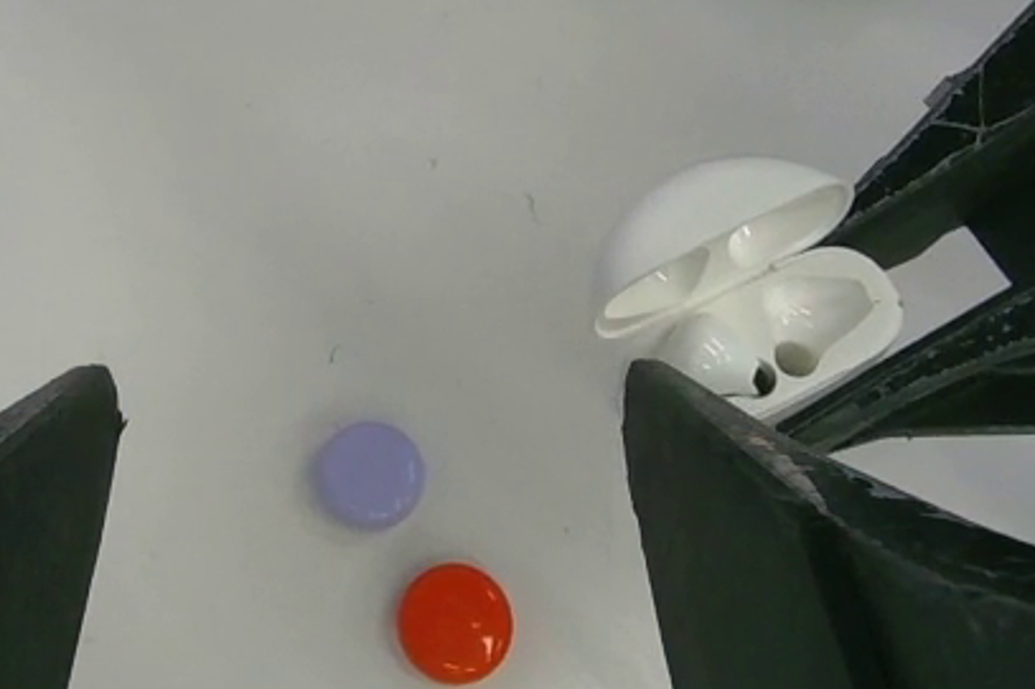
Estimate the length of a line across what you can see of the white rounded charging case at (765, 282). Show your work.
True size ≈ 4.7 cm
Opposite edges: (627, 216), (891, 342)
Size in pixels = √((891 - 627)² + (342 - 216)²) = 293 px
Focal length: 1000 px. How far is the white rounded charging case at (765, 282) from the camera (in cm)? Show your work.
Depth = focal length · true size / size in pixels = 1000 · 4.7 / 293 = 16.0 cm
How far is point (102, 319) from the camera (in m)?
0.489
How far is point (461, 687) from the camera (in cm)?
41.8
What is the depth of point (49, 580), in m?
0.117
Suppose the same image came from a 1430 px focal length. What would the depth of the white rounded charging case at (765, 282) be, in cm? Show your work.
Depth = focal length · true size / size in pixels = 1430 · 4.7 / 293 = 22.9 cm
